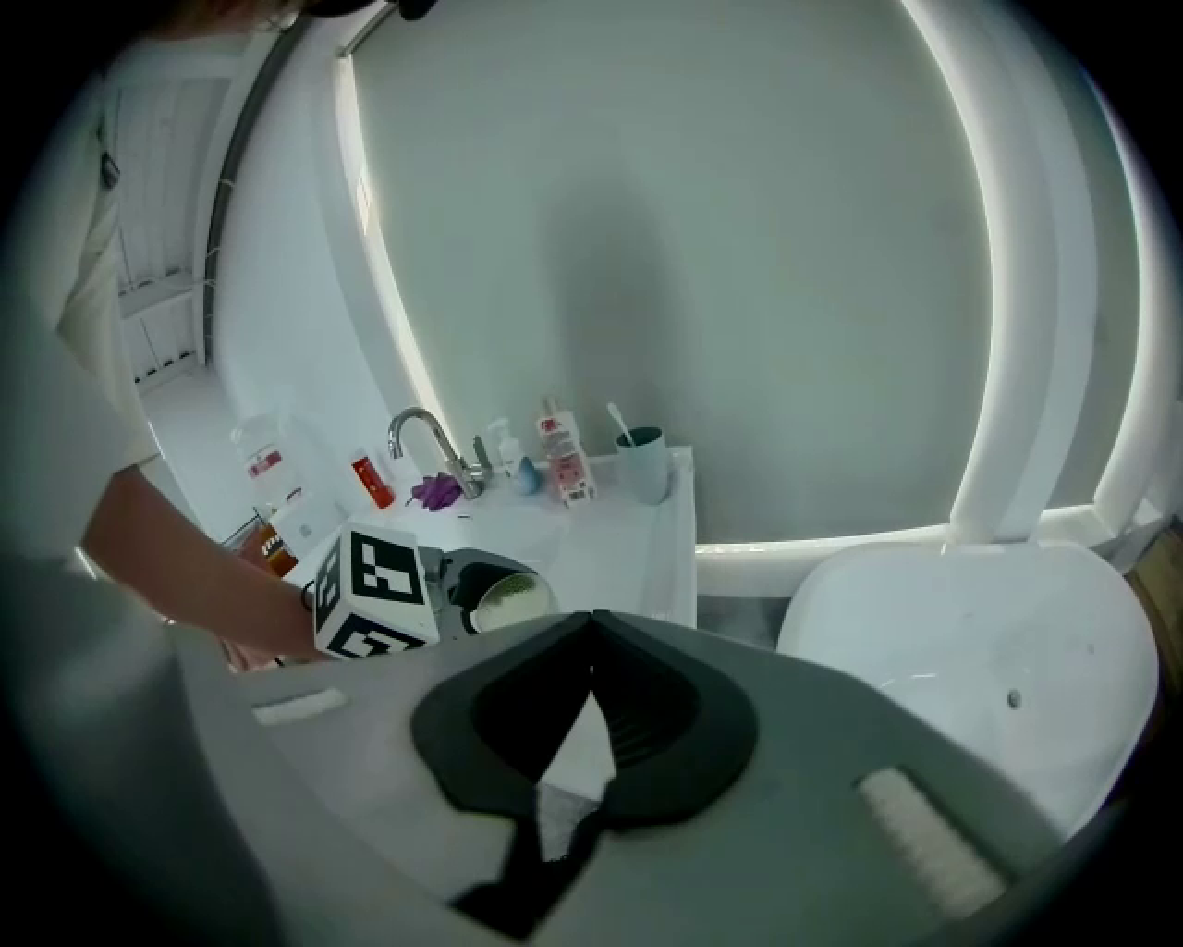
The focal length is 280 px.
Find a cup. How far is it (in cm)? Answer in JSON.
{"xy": [642, 465], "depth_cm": 44.4}
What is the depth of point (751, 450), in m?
0.612
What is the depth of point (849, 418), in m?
0.492
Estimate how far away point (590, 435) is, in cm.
72.7
